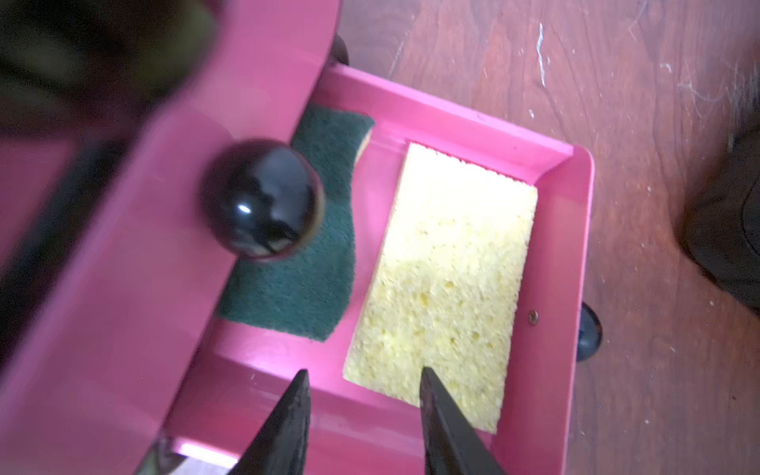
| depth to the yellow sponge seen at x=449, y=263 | 13.8 centimeters |
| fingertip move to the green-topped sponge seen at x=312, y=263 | left by 2.7 centimeters, up by 1.9 centimeters, forward by 4.4 centimeters |
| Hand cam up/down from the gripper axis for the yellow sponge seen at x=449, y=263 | up |
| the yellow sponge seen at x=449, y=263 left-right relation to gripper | right |
